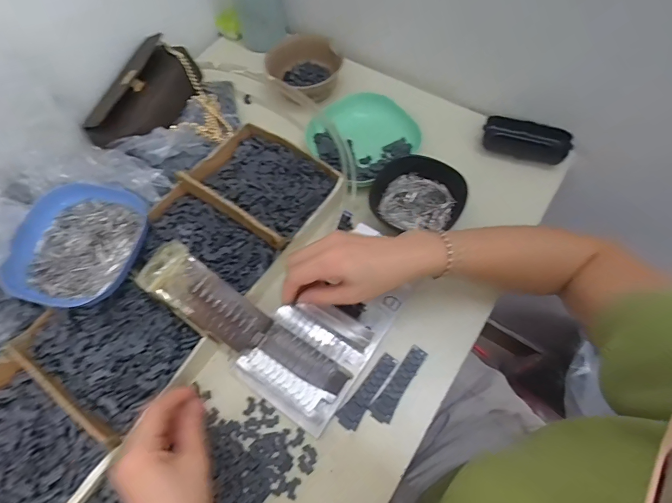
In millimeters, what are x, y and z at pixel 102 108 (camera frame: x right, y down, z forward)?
(-303, -186, 501)

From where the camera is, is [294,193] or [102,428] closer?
[102,428]

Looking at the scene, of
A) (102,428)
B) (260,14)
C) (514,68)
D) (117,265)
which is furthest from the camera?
(260,14)

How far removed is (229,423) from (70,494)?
0.488ft

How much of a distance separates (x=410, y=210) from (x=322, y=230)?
10.9 centimetres

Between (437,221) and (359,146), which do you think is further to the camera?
(359,146)

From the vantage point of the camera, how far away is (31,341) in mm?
405

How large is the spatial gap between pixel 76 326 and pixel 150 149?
231mm

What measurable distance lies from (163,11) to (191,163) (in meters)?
0.355

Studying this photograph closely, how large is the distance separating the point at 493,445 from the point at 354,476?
0.217 meters

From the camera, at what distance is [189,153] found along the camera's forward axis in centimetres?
52.1

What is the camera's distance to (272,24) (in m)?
0.584

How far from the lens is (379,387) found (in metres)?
0.407

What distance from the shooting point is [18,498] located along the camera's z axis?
0.354 metres

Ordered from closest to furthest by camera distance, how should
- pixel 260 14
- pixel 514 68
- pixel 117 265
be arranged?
1. pixel 514 68
2. pixel 117 265
3. pixel 260 14

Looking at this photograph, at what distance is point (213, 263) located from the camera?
45.4cm

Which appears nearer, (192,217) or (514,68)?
(514,68)

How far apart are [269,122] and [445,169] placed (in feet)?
0.916

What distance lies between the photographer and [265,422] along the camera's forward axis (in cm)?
39.8

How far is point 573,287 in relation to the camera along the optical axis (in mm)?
352

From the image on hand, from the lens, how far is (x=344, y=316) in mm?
408

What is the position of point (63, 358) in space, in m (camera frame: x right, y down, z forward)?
(-0.279, 0.109, 0.397)

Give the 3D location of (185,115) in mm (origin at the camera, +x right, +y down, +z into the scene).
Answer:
(-212, -191, 544)
